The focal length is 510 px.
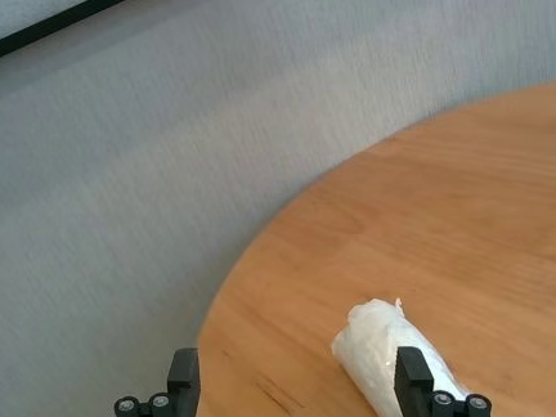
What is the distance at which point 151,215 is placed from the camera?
507 mm

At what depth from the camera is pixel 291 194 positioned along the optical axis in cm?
55.8

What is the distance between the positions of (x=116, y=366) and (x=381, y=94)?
1.374 feet

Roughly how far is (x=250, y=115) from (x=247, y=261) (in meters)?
0.148

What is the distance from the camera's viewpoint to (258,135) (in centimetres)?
51.9

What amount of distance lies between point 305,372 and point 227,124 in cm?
26.5

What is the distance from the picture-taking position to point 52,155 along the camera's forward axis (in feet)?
1.480

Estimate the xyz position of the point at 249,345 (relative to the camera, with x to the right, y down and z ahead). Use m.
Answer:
(-0.022, 0.103, 0.376)

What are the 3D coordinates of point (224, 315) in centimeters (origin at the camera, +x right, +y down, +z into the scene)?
(-4.4, 8.9, 41.6)

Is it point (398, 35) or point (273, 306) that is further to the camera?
point (398, 35)

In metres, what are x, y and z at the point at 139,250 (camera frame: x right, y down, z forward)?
(-0.142, 0.043, 0.515)

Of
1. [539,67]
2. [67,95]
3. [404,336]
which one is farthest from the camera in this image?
[539,67]

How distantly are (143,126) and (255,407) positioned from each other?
10.90 inches

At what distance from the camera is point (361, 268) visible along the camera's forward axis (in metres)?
0.405

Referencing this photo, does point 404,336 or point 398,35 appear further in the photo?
point 398,35

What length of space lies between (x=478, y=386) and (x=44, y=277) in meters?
0.400

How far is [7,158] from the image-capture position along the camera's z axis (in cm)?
43.8

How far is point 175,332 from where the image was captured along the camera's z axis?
0.566 meters

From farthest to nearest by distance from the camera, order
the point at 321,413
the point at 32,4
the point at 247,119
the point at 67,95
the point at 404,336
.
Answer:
the point at 247,119, the point at 67,95, the point at 32,4, the point at 321,413, the point at 404,336

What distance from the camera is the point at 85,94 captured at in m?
0.444

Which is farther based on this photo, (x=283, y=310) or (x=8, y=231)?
(x=8, y=231)

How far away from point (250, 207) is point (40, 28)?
0.854 ft

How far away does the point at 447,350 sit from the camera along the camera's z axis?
311 mm
